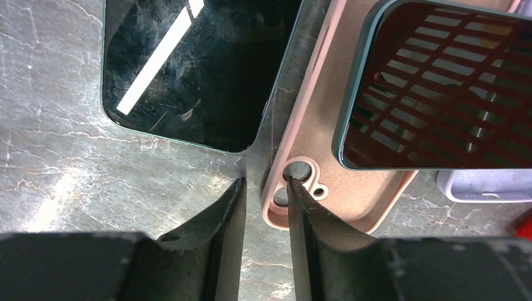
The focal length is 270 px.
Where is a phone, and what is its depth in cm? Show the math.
Pixel: (194, 50)
Edge pixels: (103, 71), (277, 76)
Span in pixels = √((277 - 103)² + (76 - 71)²) = 174 px
Physical span ≈ 7.5 cm
Depth = focal length · physical span / span in pixels = 270 · 7.5 / 174 = 11.6 cm
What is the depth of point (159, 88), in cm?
11.8
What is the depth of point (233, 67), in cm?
12.0
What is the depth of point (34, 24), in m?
0.106
